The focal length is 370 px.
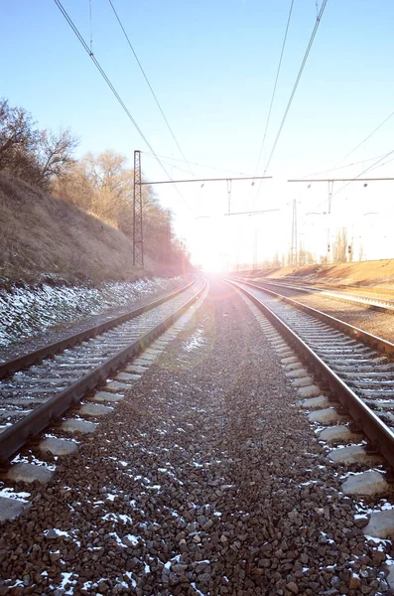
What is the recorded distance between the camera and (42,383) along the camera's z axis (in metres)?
5.14

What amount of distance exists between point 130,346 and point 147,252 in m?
36.7

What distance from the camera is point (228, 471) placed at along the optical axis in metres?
3.12

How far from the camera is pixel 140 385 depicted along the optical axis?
5.19 metres

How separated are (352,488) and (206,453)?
1.28m

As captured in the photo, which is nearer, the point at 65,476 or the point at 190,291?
the point at 65,476

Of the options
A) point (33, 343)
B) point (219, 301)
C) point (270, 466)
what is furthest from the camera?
point (219, 301)

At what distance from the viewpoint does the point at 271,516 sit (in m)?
2.49

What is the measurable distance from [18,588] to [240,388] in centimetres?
371

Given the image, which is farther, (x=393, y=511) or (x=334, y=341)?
(x=334, y=341)

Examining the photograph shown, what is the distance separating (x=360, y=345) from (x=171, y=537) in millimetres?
6367

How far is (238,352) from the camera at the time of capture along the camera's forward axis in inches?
298

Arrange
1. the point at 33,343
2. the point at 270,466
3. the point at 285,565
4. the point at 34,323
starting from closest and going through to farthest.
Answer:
the point at 285,565 → the point at 270,466 → the point at 33,343 → the point at 34,323

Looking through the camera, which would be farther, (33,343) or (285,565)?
(33,343)

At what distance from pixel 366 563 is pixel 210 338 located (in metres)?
7.10

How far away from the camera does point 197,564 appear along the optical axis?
6.96 feet

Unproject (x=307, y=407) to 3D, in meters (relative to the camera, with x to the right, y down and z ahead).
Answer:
(1.31, 1.30, 4.39)

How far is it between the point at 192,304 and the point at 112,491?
13.4m

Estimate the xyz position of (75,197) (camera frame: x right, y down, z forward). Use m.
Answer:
(-9.60, -7.99, 29.34)

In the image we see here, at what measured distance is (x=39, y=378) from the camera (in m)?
5.37

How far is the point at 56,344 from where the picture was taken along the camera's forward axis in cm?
698

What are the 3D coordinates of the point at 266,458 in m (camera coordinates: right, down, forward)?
(0.62, 1.42, 3.28)

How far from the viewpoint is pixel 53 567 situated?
2002 millimetres
